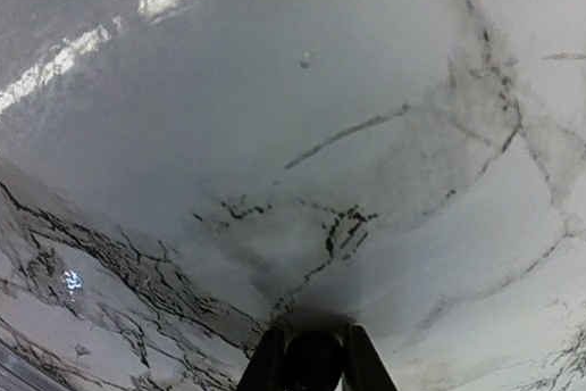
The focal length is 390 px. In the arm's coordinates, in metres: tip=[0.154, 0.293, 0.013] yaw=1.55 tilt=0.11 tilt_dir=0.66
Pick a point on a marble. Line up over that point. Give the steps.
Marble: pixel (379, 102)
Going straight down, the gripper lands at: (314, 344)
Offset right in the image ≈ 0.011 m
Offset up in the image ≈ 0.067 m
Image right, in the arm's axes = (cos(yaw), sin(yaw)) = (cos(1.55), sin(1.55)) = (0.021, 1.000)
Image up, in the arm's axes = (-sin(yaw), cos(yaw)) = (-1.000, 0.021)
Move = offset right × image right + offset up × image up = 0.011 × (0.021, 1.000) + 0.067 × (-1.000, 0.021) = (-0.067, 0.012) m
Target = tip + move = (0.154, 0.293) + (-0.067, 0.012) = (0.087, 0.305) m
Distance to move = √((-0.067)² + 0.012²) = 0.068 m
Lined up to begin with (within 0.02 m)? 0.068 ≥ 0.02, so no
